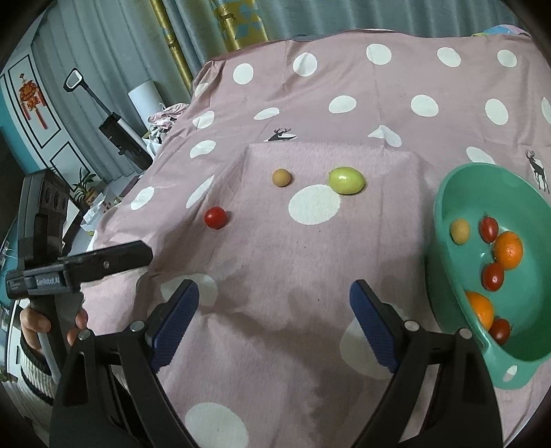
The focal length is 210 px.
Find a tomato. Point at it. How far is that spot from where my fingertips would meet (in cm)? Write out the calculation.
Where the fingertips would meet: pixel (278, 283), depth ≈ 12.9 cm
Tomato: pixel (215, 216), depth ≈ 27.8 cm
Ahead = object depth - fingertip depth = 27.8 - 12.9 = 14.9 cm
Right of the fingertips ≈ -8.4 cm
Down from the fingertips ≈ -4.7 cm
Straight-line distance = √(ahead² + right² + down²) = √(14.9² + (-8.4)² + (-4.7)²) = 17.7 cm
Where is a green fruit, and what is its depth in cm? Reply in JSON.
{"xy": [345, 179], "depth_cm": 24.8}
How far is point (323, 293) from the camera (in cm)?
19.3
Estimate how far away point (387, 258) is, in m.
0.177
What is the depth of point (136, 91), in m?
0.781
